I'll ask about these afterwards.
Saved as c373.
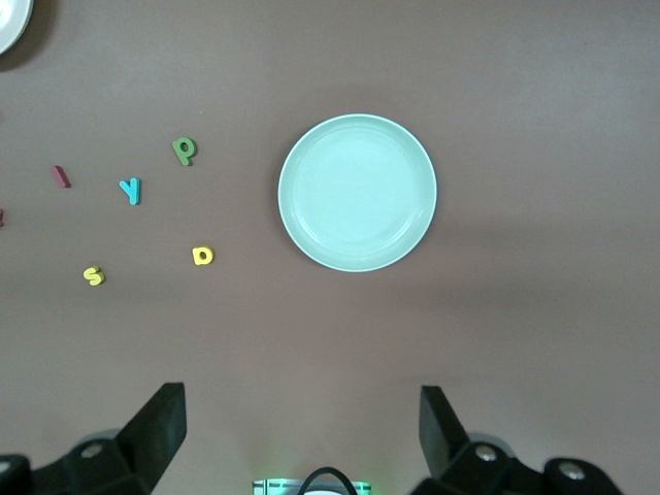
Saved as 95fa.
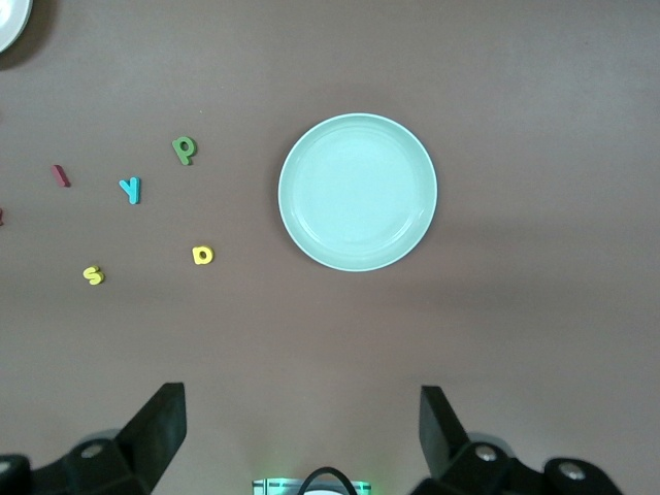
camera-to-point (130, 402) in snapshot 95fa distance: 614 millimeters
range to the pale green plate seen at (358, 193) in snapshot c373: 518 millimeters
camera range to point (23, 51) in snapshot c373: 471 millimeters
